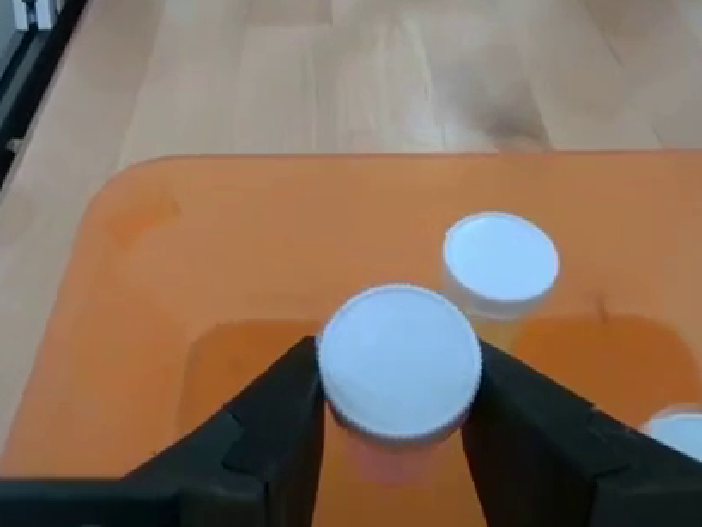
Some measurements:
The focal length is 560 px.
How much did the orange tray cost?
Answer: The photo can't tell me what the orange tray cost.
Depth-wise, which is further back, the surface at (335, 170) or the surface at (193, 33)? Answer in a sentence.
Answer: The surface at (193, 33) is further away.
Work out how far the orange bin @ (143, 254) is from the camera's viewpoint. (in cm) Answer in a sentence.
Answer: The depth is 15.2 cm.
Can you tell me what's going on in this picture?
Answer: Black gripper fingers are holding a white-capped container above an orange surface on a light wooden table, with other white-capped items nearby.
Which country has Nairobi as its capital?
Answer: Nairobi is the capital of Kenya.
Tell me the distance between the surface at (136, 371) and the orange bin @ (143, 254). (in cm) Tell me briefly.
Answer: Around 3.7 cm.
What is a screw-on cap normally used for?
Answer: Closing a bottle or jar
